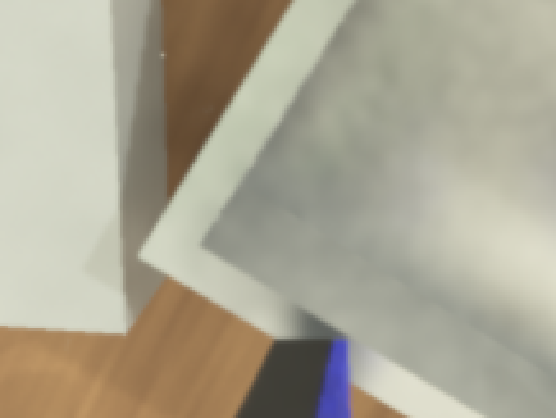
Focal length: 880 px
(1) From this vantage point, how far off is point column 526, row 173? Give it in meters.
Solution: 0.143 meters.
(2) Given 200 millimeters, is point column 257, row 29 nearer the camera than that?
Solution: Yes.
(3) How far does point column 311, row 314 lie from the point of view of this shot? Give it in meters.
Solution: 0.124 meters.
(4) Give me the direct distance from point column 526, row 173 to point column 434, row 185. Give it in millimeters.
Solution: 16 millimeters.
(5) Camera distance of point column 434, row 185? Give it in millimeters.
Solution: 146 millimeters.
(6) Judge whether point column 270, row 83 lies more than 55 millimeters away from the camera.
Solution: Yes.
